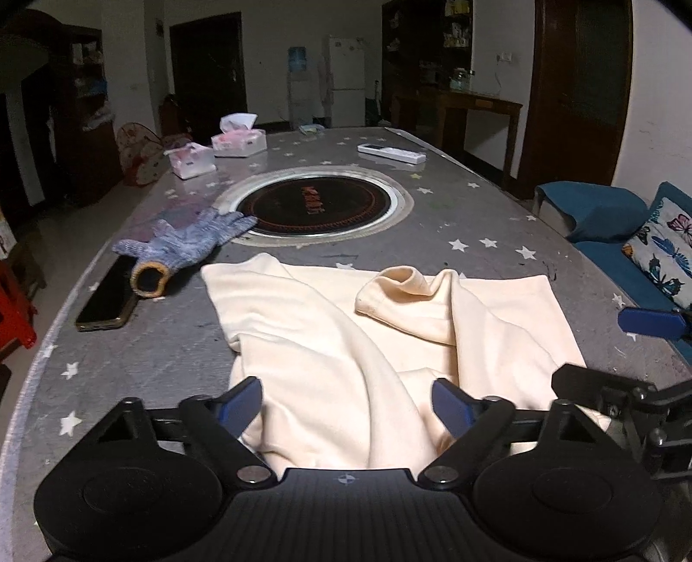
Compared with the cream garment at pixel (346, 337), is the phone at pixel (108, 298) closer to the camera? No.
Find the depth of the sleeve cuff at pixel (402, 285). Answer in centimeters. 25.4 centimeters.
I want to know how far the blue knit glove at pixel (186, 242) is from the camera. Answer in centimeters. 34.2 centimeters.
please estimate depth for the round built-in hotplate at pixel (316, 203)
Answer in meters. 0.467 meters.
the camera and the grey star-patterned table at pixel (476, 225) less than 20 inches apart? Yes.
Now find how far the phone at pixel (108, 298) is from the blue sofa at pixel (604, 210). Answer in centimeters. 146.3 centimeters.
